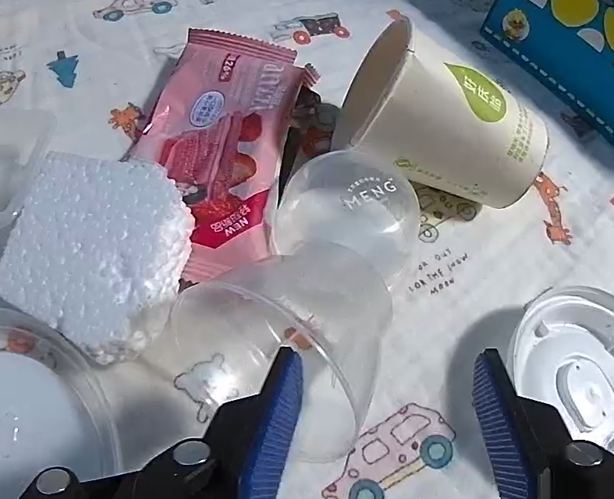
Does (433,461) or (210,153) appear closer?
(433,461)

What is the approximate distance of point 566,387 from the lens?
176 mm

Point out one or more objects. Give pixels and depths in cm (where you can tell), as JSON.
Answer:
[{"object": "white lid", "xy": [593, 379], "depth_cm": 18.3}, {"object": "clear dome lid", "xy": [347, 211]}, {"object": "pink wrapper", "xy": [222, 141], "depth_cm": 20.2}, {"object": "clear cup", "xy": [300, 336]}, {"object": "tipped paper cup", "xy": [448, 125], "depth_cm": 17.7}, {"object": "white foam block", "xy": [97, 250], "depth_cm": 14.6}]

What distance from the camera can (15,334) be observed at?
0.500 ft

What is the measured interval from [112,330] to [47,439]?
0.049 metres

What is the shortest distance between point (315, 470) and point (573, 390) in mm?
114

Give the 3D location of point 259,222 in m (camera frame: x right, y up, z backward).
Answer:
(-0.018, 0.010, -0.180)

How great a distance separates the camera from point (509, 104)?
0.612ft

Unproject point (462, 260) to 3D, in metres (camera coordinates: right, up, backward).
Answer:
(0.070, -0.005, -0.211)

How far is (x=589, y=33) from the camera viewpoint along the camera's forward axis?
0.256 m

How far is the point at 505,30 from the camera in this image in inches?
12.31

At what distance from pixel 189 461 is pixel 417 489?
10.6 centimetres

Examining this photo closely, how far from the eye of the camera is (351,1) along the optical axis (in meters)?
0.313

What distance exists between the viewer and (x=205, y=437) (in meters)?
0.088

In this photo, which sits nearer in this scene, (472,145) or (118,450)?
(118,450)

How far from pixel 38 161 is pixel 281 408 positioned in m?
0.166

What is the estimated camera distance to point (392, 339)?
0.601 ft

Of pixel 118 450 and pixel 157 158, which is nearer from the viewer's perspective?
pixel 118 450
